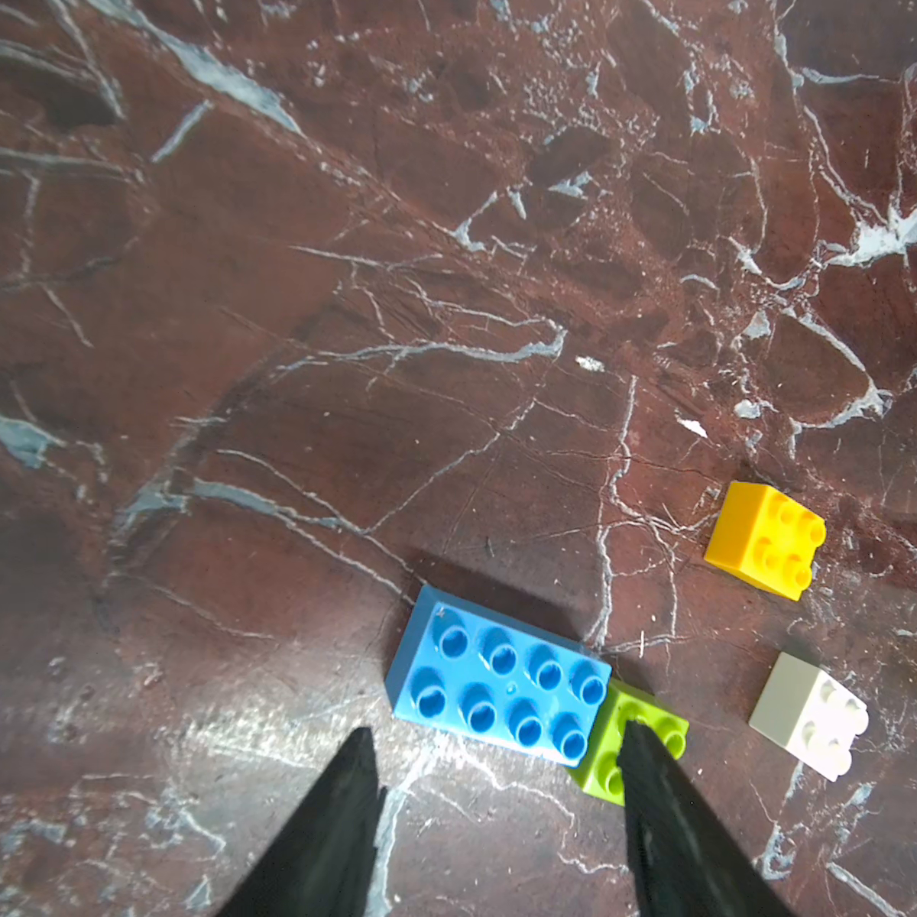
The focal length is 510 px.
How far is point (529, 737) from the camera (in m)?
0.15
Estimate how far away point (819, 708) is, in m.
0.20
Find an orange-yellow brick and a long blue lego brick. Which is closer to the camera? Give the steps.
Orange-yellow brick: at (768, 536), depth ≈ 18.7 cm
Long blue lego brick: at (487, 679), depth ≈ 15.1 cm
Depths: 15.1 < 18.7
Closer to the camera: long blue lego brick
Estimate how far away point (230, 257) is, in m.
0.14
